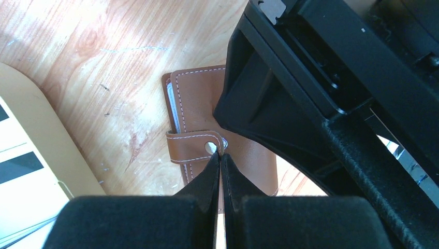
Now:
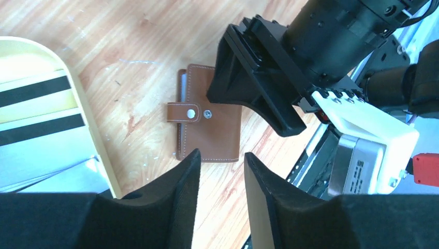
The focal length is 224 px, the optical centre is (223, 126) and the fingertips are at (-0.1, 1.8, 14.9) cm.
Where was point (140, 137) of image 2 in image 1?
[149, 162]
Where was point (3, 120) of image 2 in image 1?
out of view
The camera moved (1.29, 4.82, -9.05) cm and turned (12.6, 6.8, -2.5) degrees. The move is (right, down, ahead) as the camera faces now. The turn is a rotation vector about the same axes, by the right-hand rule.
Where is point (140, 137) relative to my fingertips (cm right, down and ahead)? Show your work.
Same point in image 1: (149, 162)
Lens distortion: small
Corrected for the turn = (149, 162) rotated by (-12.6, -6.8, 2.5) degrees = (109, 214)
Shift in y = 214 - 137 = 77 px
Pixels from centre = 214 - 126 = 88 px
Depth = (focal length * move down - pixels from centre * move ahead) / shift = (224 * 4.82 - 88 * (-9.05)) / 77 = (1079.68 - (-796.4)) / 77 = 1876.08 / 77 = 24.4 cm
Right of the camera = (x - centre x) * depth / focal length = (140 - 223) * 24.4 / 224 = -9.0 cm
Down from the camera = (y - centre y) * depth / focal length = (137 - 126) * 24.4 / 224 = 1.2 cm
Offset = (right, down, depth) - fingertips = (-9.0, 1.2, 24.4) - (-0.1, 1.8, 14.9) = (-8.9, -0.6, 9.5) cm
Between the fingers? no
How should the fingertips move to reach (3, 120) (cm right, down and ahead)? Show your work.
Same point in image 1: out of view, so can't triangulate
Depth by eye: about 19.6 cm
Right of the camera: about -19.5 cm
Down from the camera: about -0.5 cm
Offset = (right, down, depth) - fingertips = (-19.5, -0.5, 19.6) - (-0.1, 1.8, 14.9) = (-19.4, -2.3, 4.7) cm
Between the fingers? no
